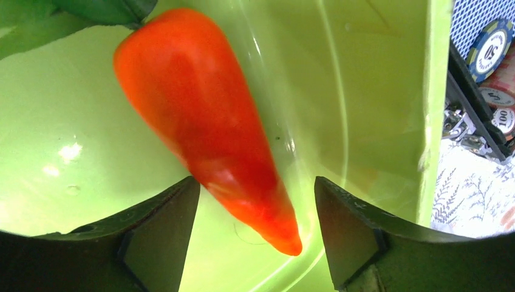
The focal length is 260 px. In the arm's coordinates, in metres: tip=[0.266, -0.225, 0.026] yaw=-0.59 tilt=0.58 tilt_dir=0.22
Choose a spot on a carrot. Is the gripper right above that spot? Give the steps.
Carrot: at (206, 128)
Spot straight below the gripper: (254, 181)
Offset right in the picture ≈ -0.029 m
Offset up in the picture ≈ 0.045 m
Picture right, in the arm's axes = (cos(yaw), sin(yaw)) = (cos(-0.59), sin(-0.59)) = (0.831, -0.556)
Picture up, in the arm's axes = (-sin(yaw), cos(yaw)) = (0.556, 0.831)
Move = offset right * picture right + offset up * picture up = -0.029 * (0.831, -0.556) + 0.045 * (0.556, 0.831) = (0.001, 0.054) m
Goal = tip + move = (0.266, -0.225) + (0.001, 0.054) = (0.267, -0.171) m
Distance to move = sqrt(0.001^2 + 0.054^2) = 0.054 m
Lined up (within 0.02 m)? 0.054 >= 0.02, so no
